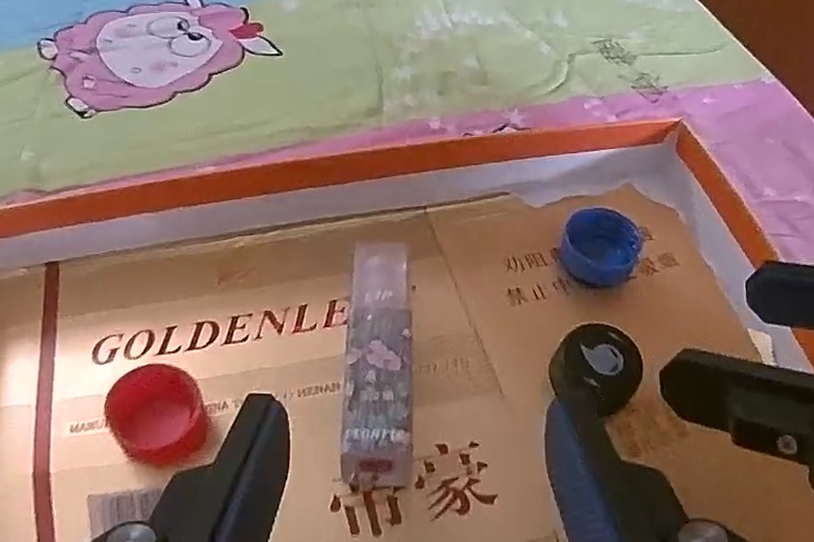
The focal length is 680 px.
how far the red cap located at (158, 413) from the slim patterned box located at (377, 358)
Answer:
2.7 inches
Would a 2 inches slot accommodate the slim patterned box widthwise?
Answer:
yes
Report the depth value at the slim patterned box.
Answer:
7.5 inches
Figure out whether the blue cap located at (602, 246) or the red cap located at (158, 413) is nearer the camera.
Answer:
the red cap
